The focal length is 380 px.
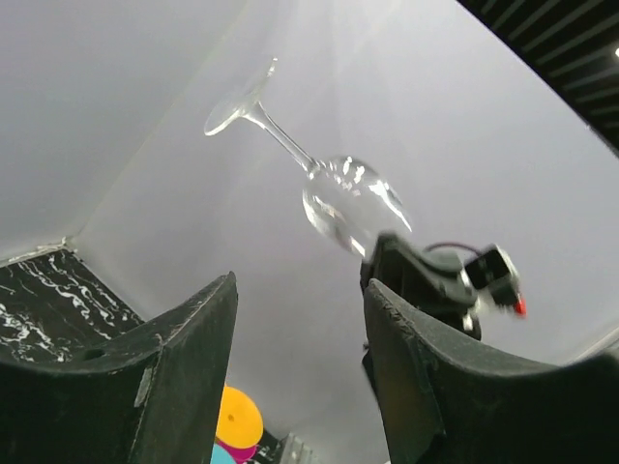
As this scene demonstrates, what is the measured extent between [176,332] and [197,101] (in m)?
0.835

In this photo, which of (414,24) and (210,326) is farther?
(414,24)

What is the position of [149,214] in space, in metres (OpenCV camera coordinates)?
(-0.370, -0.049, 0.915)

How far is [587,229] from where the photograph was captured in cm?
71.5

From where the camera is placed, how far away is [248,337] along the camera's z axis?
91.8 centimetres

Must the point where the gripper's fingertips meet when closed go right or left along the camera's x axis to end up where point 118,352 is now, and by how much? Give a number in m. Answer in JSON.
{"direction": "left", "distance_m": 0.034}

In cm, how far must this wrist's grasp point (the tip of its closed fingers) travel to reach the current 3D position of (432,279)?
21.9

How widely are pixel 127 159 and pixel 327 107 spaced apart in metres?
0.488

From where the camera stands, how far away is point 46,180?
2.390ft

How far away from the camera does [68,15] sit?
20.51 inches

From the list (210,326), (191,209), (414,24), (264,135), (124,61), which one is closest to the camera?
(210,326)

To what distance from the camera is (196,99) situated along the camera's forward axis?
2.735 feet

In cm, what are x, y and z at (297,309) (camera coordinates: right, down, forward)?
(-1.1, 17.4, 87.7)

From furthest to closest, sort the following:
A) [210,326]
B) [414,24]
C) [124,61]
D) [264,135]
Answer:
[264,135]
[414,24]
[124,61]
[210,326]

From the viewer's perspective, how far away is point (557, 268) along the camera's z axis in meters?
0.741

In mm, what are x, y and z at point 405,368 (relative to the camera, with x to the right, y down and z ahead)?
(24, 31, 86)

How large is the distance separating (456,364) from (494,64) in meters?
0.781

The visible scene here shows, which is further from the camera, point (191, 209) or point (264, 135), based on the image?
point (191, 209)

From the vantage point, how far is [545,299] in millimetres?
758

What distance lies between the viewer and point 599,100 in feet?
7.595

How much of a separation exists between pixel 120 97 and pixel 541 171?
2.657 feet

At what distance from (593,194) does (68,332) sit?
41.17 inches

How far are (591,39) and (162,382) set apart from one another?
3.039m

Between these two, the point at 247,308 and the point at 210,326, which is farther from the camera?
the point at 247,308

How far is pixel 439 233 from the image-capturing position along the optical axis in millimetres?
773

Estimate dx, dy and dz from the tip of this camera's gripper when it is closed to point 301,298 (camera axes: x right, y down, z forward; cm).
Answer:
(-0.1, 12.7, 71.9)

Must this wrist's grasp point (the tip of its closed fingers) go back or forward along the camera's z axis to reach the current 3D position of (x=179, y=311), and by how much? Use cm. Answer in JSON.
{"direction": "back", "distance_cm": 4.6}
